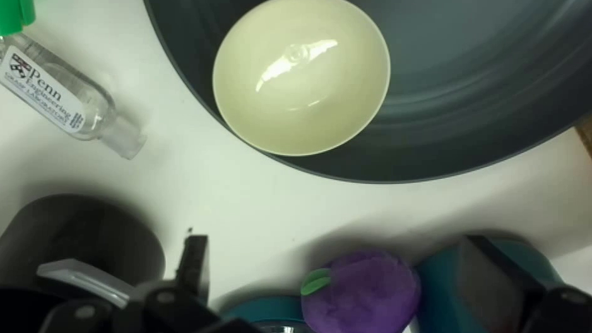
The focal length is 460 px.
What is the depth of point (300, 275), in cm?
37.9
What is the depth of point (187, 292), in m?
0.121
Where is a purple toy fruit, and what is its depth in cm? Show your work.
Position in the image: (363, 301)
Endpoints: (321, 268), (404, 329)
Apparent span = sqrt((404 - 321)^2 + (329 - 268)^2) = 103 px
Physical span ≈ 7.2 cm
Distance = focal length * physical span / apparent span = 460 * 7.2 / 103 = 32.2 cm
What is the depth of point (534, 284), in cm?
12.5
